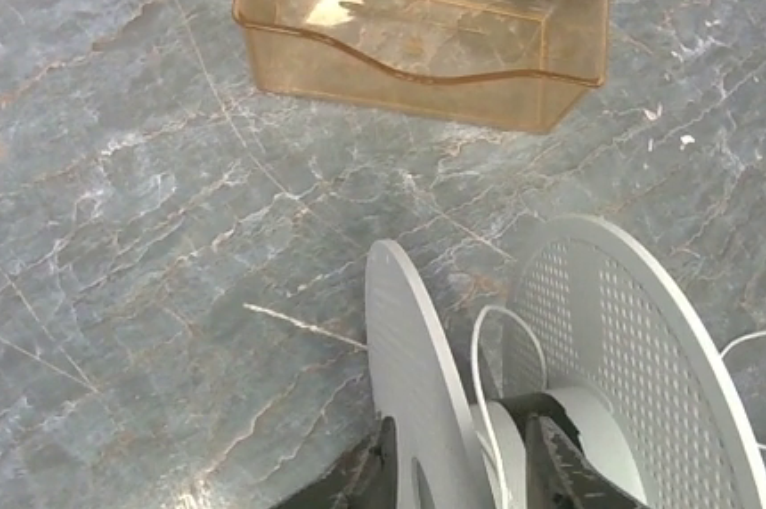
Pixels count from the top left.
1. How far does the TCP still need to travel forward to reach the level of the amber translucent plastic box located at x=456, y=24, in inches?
11.3 in
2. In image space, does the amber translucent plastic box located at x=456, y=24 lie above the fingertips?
yes
